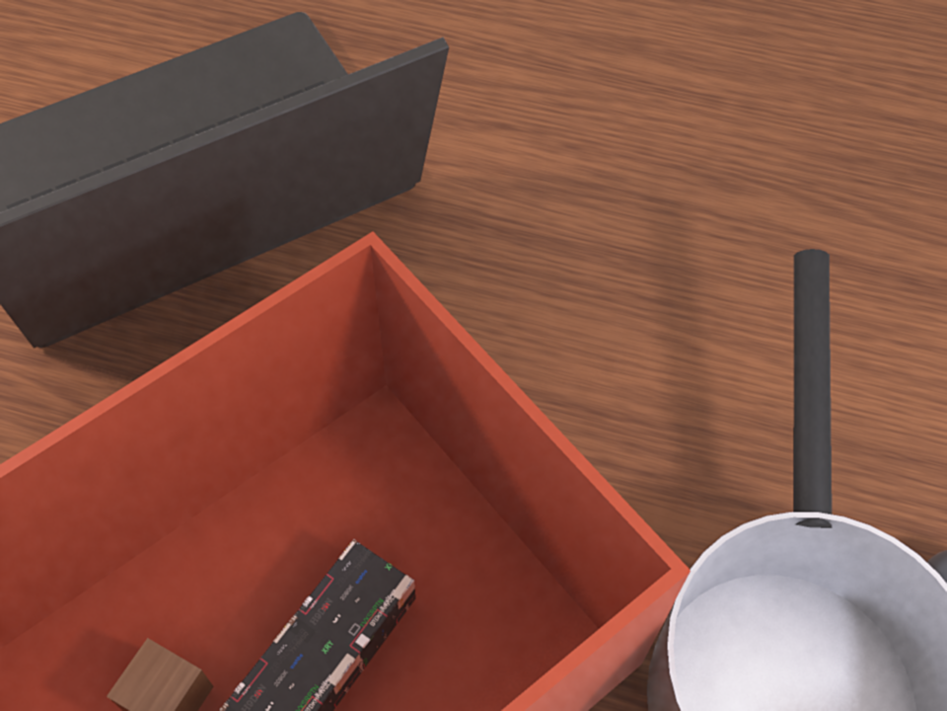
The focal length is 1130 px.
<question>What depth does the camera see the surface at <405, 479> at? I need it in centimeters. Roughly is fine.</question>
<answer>76 cm.</answer>
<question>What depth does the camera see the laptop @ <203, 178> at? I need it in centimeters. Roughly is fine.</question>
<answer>69 cm.</answer>
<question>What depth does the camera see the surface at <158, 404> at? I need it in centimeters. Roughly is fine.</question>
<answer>62 cm.</answer>
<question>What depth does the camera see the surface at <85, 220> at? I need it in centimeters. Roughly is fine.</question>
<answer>67 cm.</answer>
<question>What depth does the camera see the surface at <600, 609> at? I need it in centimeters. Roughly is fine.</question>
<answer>68 cm.</answer>
